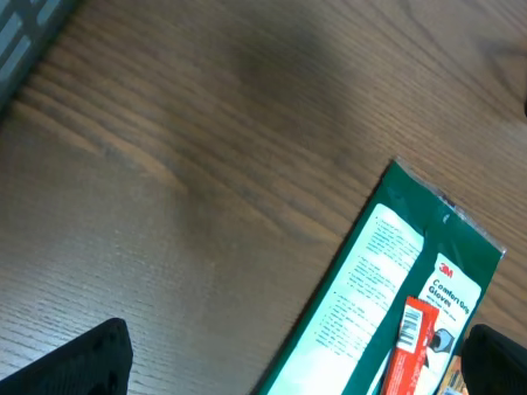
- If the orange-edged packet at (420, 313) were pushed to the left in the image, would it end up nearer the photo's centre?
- Yes
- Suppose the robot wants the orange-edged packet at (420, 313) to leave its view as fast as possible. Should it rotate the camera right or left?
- Left
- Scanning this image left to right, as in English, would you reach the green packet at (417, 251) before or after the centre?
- After
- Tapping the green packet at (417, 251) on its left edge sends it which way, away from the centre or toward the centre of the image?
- Away from the centre
